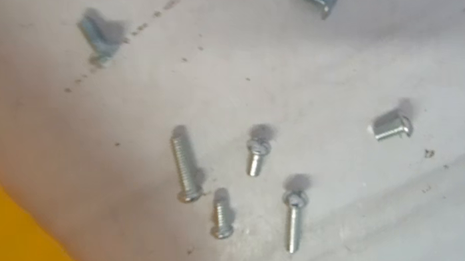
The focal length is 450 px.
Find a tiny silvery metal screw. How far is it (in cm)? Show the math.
Pixel: (190, 184)
Endpoints: (180, 126), (191, 201)
Apparent size = √((191 - 180)² + (201 - 126)²) = 76 px
Real size ≈ 2.7 cm
Depth = focal length · real size / apparent size = 450 · 2.7 / 76 = 16.0 cm
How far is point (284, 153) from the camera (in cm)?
17.2
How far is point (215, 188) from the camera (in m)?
0.176
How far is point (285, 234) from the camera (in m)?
0.179
